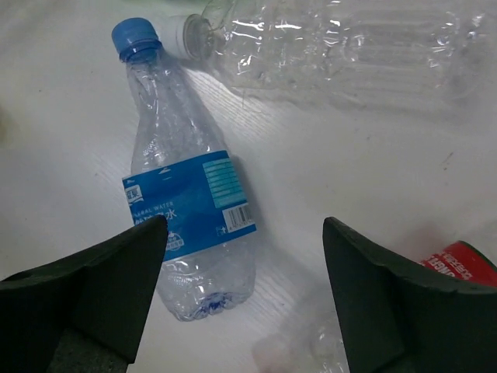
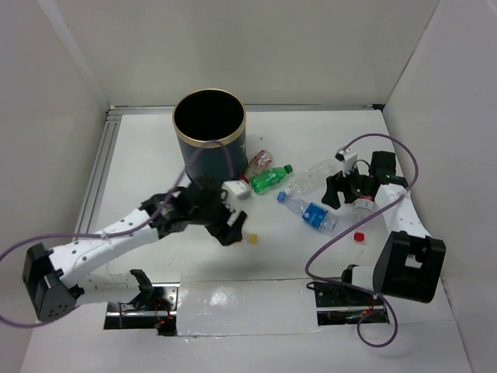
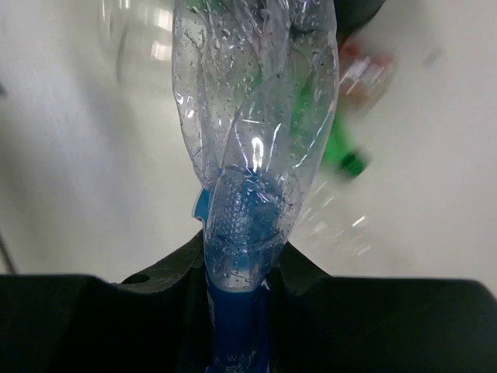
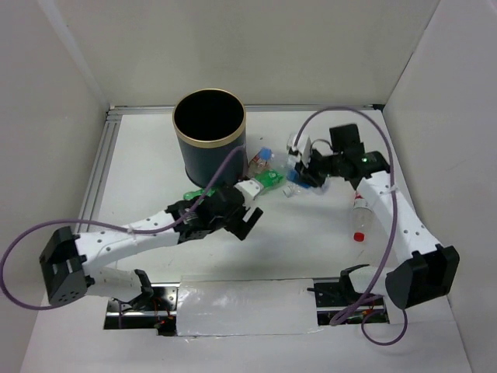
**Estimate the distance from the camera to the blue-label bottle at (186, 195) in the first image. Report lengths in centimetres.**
Approx. 21.0 centimeters

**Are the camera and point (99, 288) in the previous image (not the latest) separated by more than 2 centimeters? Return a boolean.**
True

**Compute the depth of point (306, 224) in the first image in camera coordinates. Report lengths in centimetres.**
Approx. 24.0 centimeters

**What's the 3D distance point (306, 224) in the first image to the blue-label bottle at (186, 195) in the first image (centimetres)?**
Approx. 9.5 centimeters

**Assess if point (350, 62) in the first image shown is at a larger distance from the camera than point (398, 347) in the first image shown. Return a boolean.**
True

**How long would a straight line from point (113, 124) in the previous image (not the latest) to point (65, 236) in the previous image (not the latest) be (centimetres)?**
Approx. 13.1 centimeters

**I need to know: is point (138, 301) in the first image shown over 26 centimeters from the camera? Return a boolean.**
False

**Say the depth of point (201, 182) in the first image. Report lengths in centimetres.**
Approx. 21.2 centimeters

